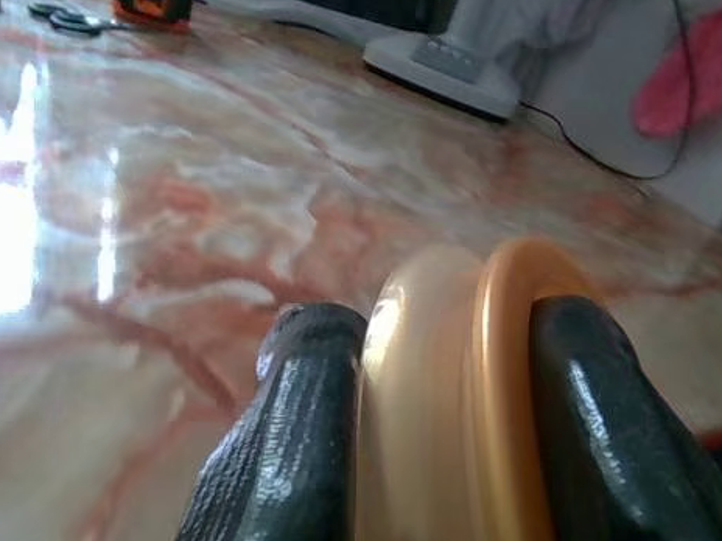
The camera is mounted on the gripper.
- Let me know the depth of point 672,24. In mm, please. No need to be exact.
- 933 mm
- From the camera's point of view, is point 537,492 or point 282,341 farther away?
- point 282,341
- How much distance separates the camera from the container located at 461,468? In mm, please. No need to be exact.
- 72 mm
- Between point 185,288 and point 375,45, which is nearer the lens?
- point 185,288
